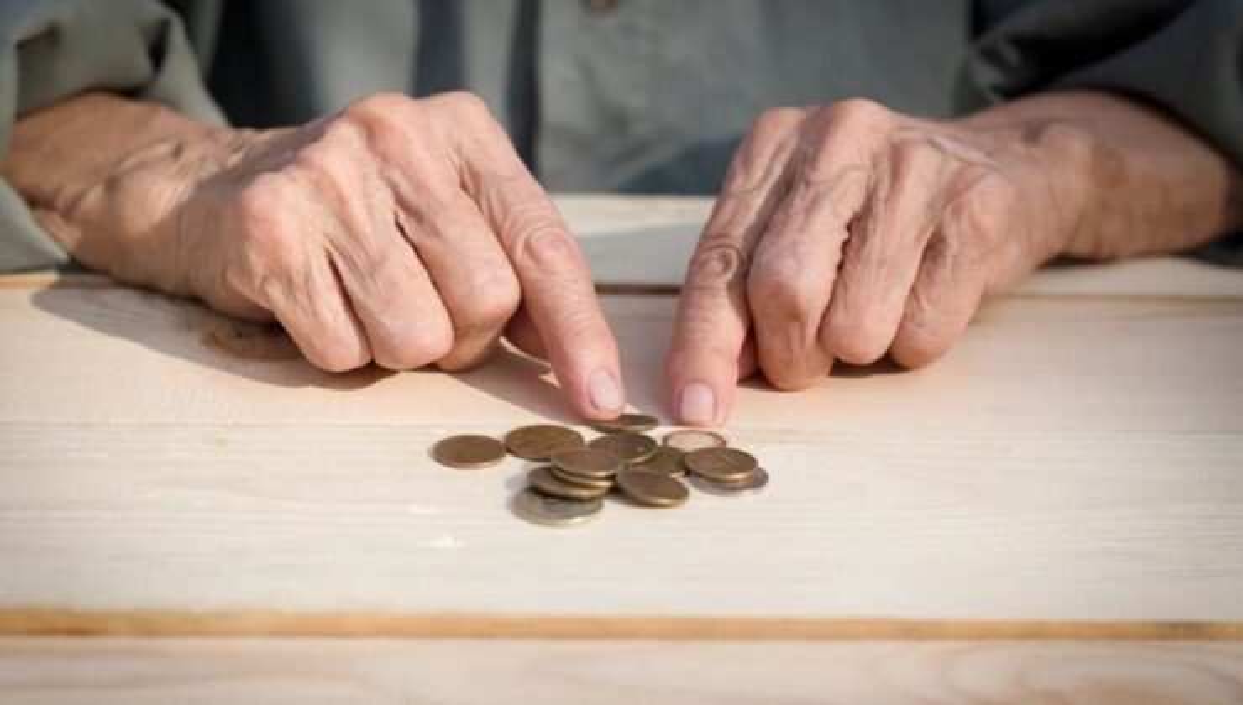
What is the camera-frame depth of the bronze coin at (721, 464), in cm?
66.9
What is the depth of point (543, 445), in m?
0.689
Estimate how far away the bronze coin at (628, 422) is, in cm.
70.7
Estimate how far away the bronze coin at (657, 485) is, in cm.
65.5
